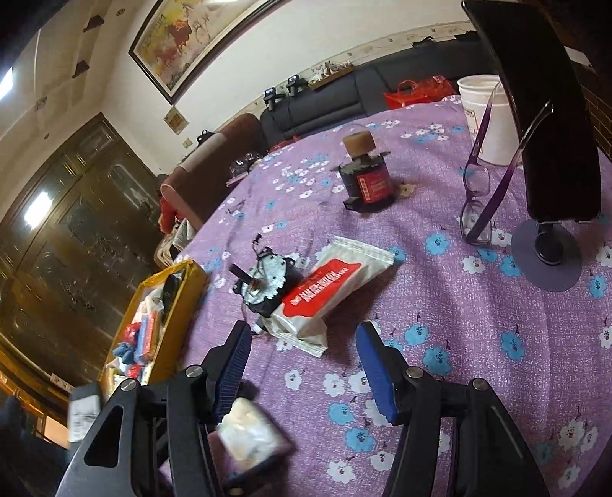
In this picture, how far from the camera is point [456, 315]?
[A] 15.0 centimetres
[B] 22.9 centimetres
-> [A]
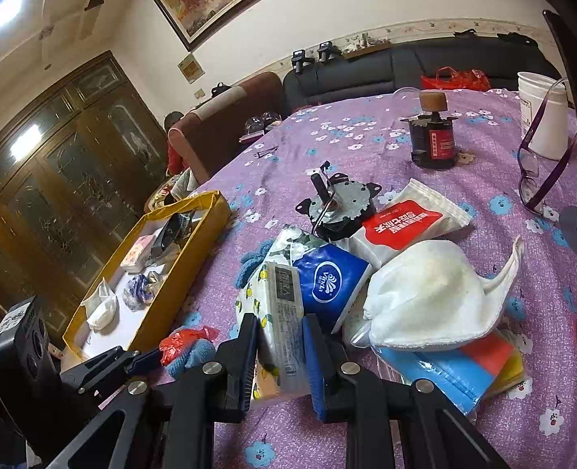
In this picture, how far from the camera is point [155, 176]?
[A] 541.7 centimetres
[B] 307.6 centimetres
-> [B]
